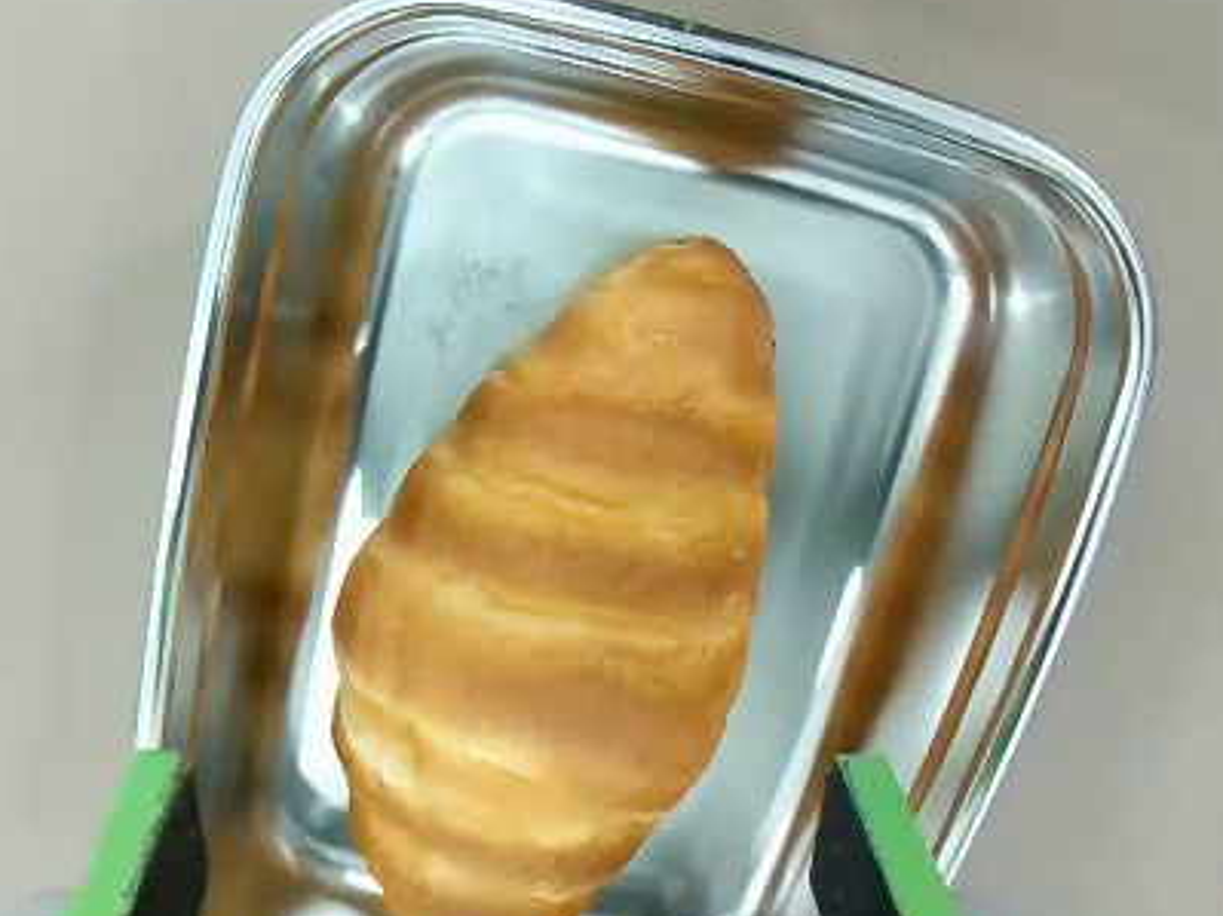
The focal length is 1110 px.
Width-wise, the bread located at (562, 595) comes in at 6.6 cm.
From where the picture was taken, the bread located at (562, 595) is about 16.7 cm away.
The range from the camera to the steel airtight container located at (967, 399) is 17.9 cm.
